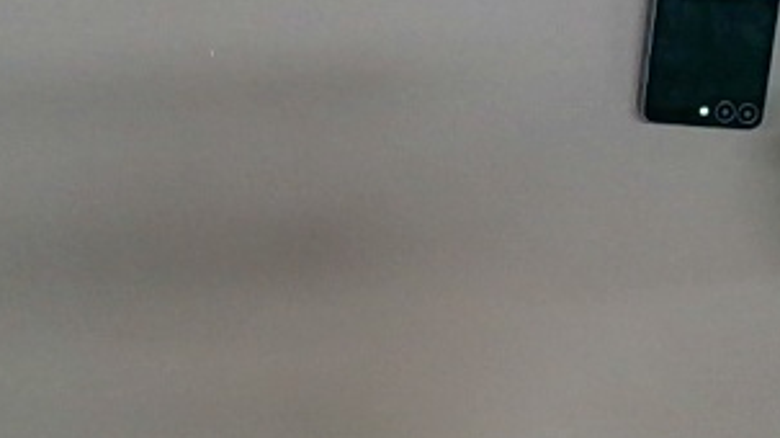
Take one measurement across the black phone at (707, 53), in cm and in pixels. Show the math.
True size ≈ 7.1 cm
Edge pixels: (647, 48), (770, 59)
Size in pixels = √((770 - 647)² + (59 - 48)²) = 123 px
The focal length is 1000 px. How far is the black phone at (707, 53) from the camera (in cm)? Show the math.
Distance = focal length · true size / size in pixels = 1000 · 7.1 / 123 = 57.7 cm
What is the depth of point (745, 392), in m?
0.633
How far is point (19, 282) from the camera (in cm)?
63.3
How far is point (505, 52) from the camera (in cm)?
58.9
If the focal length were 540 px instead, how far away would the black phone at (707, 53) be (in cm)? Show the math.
Distance = focal length · true size / size in pixels = 540 · 7.1 / 123 = 31.2 cm
